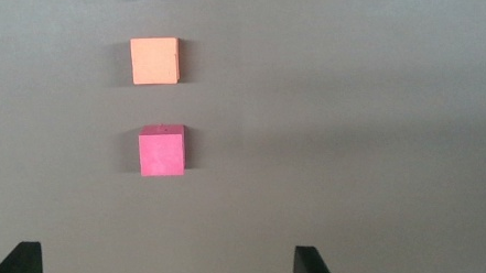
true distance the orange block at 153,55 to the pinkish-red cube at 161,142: 120 millimeters
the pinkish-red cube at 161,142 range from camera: 589 millimeters
